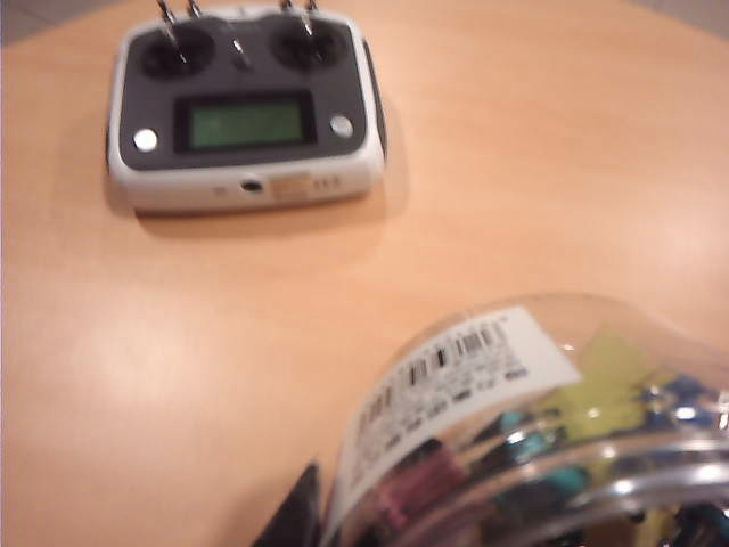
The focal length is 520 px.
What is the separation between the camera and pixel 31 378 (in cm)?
27.1

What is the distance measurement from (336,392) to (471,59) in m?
0.316

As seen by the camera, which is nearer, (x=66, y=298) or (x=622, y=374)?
(x=622, y=374)

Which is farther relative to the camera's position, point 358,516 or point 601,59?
point 601,59

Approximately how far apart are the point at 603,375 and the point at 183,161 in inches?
11.21

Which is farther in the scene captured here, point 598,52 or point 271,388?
point 598,52

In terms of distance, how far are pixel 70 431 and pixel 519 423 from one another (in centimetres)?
25.7

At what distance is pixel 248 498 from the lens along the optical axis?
9.45 inches

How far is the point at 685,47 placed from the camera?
1.509 ft

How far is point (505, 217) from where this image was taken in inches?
13.53

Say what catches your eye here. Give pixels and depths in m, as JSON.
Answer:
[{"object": "jar", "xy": [535, 433], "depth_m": 0.069}]

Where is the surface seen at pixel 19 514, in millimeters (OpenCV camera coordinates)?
(-160, 108, 233)

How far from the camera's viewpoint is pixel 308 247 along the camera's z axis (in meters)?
0.325

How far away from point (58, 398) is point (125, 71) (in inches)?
8.14

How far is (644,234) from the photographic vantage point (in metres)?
0.338

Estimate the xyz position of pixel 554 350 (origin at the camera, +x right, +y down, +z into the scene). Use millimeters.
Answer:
(29, 12, 83)

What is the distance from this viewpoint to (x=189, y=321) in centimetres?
29.2

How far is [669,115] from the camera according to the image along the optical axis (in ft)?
1.335
